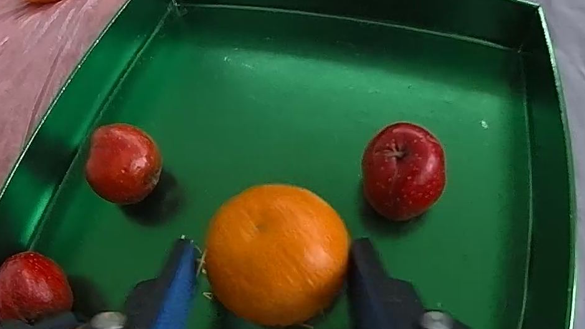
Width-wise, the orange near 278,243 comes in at 0.041 m.
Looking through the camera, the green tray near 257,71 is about 0.189 m away.
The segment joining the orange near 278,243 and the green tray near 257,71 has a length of 0.109 m.
